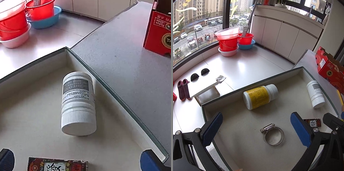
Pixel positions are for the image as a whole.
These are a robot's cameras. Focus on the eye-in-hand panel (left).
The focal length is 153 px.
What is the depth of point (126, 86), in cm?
22.4
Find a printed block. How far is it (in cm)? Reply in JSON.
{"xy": [57, 169], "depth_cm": 15.2}
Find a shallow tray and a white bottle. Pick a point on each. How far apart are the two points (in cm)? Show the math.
Shallow tray: pixel (125, 109), depth ≈ 16.7 cm
White bottle: pixel (78, 103), depth ≈ 16.4 cm
Difference in the image plane ≈ 5.4 cm
Depth difference = 16.7 - 16.4 = 0.3 cm
Straight-line distance = √(difference in the image plane² + depth difference²) = √(5.4² + 0.3²) = 5.4 cm
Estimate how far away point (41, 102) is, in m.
0.210
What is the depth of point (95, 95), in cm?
21.0
